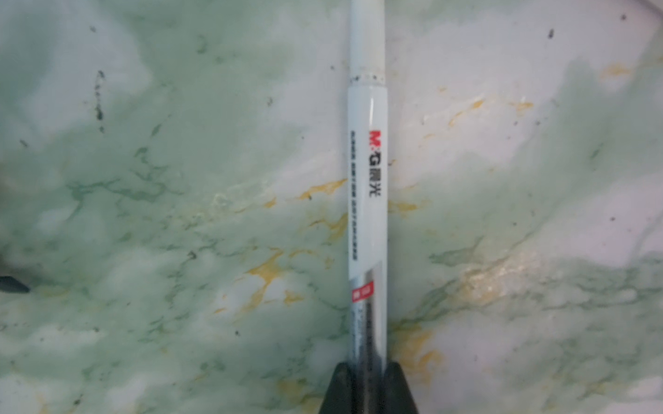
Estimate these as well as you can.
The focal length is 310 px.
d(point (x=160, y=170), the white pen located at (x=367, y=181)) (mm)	58
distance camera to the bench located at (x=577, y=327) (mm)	86
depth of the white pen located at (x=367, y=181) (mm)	79
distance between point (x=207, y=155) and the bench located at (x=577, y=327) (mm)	116
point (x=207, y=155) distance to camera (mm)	90
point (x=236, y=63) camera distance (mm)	84
